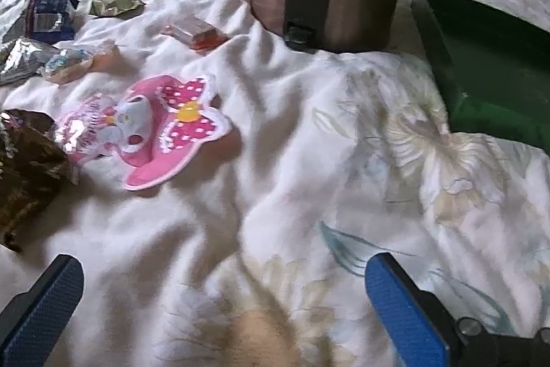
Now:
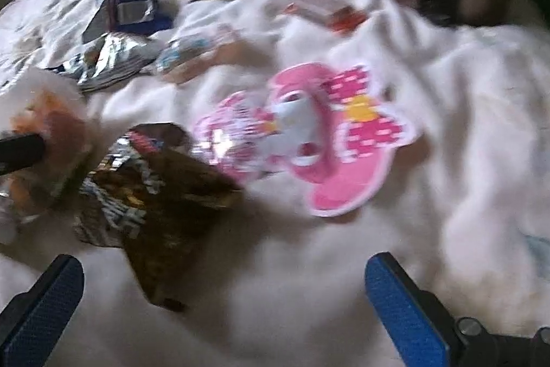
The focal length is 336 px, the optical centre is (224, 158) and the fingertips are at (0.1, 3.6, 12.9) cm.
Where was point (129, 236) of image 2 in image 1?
out of view
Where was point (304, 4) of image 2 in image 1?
[176, 26]
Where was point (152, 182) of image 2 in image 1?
[10, 148]
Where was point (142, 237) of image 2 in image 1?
out of view
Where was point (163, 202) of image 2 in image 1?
[18, 166]
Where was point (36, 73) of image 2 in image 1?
out of view
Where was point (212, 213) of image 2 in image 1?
[52, 180]
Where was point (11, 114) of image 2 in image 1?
out of view
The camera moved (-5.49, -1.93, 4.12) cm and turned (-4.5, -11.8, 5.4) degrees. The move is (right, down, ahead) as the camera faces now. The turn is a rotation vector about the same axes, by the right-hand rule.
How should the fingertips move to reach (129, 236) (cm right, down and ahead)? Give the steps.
In image 1: out of view, so can't triangulate
Estimated depth: about 13.6 cm
Right of the camera: about -4.0 cm
Down from the camera: about 3.3 cm
Offset = (right, down, depth) - fingertips = (-4.0, 3.3, 13.6) - (0.1, 3.6, 12.9) = (-4.1, -0.3, 0.7) cm
Between the fingers? maybe
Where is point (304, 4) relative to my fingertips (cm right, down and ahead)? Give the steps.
In image 1: (176, 26)
Lens distortion: too large to triangulate
Estimated depth: about 22.2 cm
Right of the camera: about 5.9 cm
Down from the camera: about -11.2 cm
Offset = (right, down, depth) - fingertips = (5.9, -11.2, 22.2) - (0.1, 3.6, 12.9) = (5.8, -14.8, 9.3) cm
Between the fingers? no
